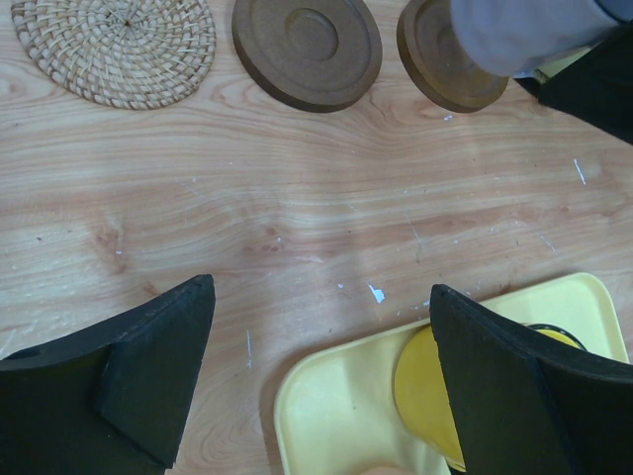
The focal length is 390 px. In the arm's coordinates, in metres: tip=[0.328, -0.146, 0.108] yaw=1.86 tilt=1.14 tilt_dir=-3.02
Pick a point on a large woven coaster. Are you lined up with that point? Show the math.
Large woven coaster: at (124, 53)
Spot straight below the gripper: (266, 303)
Gap right in the image ≈ -0.098 m
Gap up in the image ≈ 0.139 m
Image right, in the arm's axes = (cos(yaw), sin(yaw)) = (cos(1.86), sin(1.86)) = (-0.285, 0.958)
Image up, in the arm's axes = (-sin(yaw), cos(yaw)) = (-0.958, -0.285)
Move = gap right × image right + gap up × image up = -0.098 × (-0.285, 0.958) + 0.139 × (-0.958, -0.285) = (-0.105, -0.133) m
Target = tip + move = (0.328, -0.146) + (-0.105, -0.133) = (0.223, -0.279) m
Length of the move = √((-0.105)² + (-0.133)²) = 0.169 m
Lined up (within 0.02 m)? 0.169 ≥ 0.02, so no
